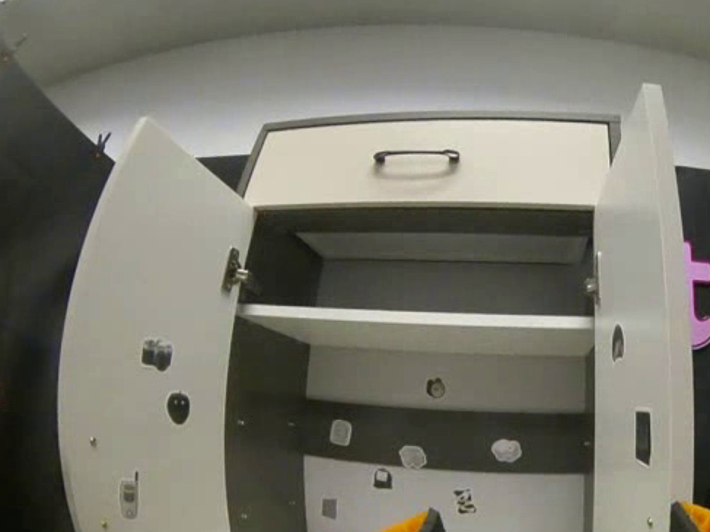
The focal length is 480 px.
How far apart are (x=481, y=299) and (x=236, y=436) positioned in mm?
468

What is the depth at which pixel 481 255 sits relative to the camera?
74.6 cm

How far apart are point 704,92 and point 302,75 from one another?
5.844 feet

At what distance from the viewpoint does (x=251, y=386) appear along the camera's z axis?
2.246ft

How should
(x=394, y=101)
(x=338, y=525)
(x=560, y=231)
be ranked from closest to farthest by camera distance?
(x=560, y=231) → (x=338, y=525) → (x=394, y=101)

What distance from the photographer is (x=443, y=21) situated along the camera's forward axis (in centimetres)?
197.8

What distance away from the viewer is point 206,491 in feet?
1.734

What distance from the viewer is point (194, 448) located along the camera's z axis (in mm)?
529

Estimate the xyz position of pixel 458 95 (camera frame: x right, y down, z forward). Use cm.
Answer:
(35.1, -75.4, 168.7)

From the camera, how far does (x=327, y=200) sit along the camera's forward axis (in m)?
0.620

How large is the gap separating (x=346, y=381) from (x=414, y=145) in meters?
0.483

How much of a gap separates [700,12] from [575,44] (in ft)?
2.291

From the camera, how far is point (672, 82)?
5.166 feet

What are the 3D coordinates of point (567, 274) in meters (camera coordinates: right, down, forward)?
(0.353, 0.015, 0.720)

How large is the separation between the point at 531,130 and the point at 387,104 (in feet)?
4.111

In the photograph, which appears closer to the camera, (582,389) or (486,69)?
(582,389)

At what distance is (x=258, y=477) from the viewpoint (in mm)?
666

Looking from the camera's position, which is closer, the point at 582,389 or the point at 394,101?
the point at 582,389

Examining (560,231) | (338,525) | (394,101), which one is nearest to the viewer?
(560,231)

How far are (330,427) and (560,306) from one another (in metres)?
0.486

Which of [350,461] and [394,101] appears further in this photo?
[394,101]

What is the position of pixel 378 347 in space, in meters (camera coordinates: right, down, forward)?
(0.037, 0.157, 0.798)

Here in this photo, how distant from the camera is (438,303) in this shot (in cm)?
78.3
